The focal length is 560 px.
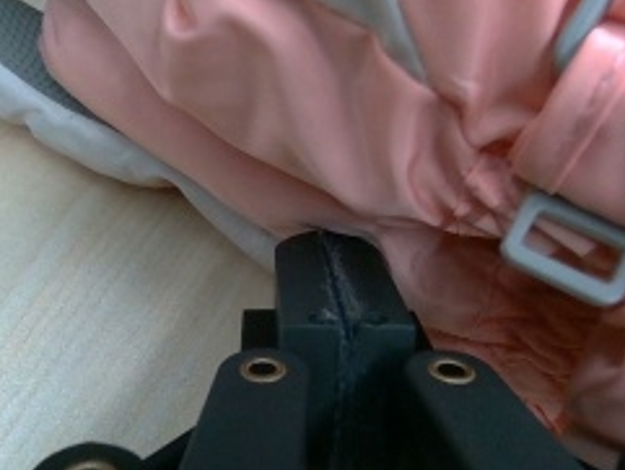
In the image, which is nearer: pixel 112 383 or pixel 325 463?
pixel 325 463

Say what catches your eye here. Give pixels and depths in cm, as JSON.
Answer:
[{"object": "pink fabric", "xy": [447, 89], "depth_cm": 7.4}, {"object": "grey buckle", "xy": [574, 245], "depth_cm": 7.6}]

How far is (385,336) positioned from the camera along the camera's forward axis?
78mm

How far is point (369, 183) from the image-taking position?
85 mm

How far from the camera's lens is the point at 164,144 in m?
0.120

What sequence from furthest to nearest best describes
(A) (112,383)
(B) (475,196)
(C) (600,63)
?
(A) (112,383), (B) (475,196), (C) (600,63)

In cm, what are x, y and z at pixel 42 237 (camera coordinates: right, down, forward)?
(-6.4, 0.1, 13.0)

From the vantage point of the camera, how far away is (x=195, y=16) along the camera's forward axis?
0.263ft

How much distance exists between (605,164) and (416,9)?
1.17 inches

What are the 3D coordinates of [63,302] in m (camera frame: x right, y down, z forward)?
(-0.057, 0.015, 0.124)

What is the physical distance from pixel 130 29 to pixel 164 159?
0.030m

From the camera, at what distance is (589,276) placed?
7.6 cm

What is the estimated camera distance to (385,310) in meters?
0.081

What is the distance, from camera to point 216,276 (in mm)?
134

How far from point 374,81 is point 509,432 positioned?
0.051m

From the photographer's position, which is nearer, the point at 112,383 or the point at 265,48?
the point at 265,48

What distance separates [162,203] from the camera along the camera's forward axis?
0.140m

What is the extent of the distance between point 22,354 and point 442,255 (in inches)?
3.54
